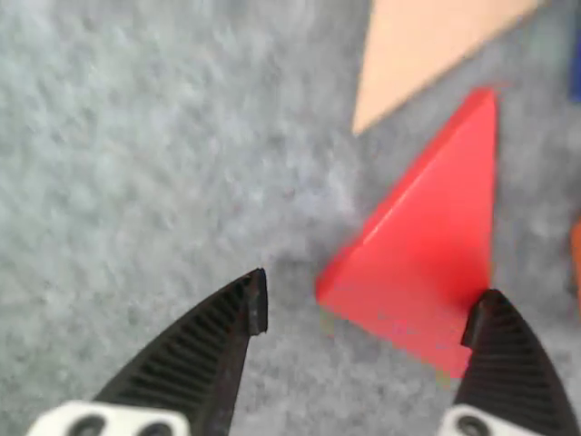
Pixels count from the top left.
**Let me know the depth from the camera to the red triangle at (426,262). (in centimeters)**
Around 11.1 centimeters

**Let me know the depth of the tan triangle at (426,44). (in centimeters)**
Around 9.0 centimeters

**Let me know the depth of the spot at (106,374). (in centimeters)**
Around 15.1 centimeters

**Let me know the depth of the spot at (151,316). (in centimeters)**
Around 13.8 centimeters

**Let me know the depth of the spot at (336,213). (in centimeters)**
Around 11.9 centimeters

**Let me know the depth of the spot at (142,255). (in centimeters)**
Around 12.7 centimeters

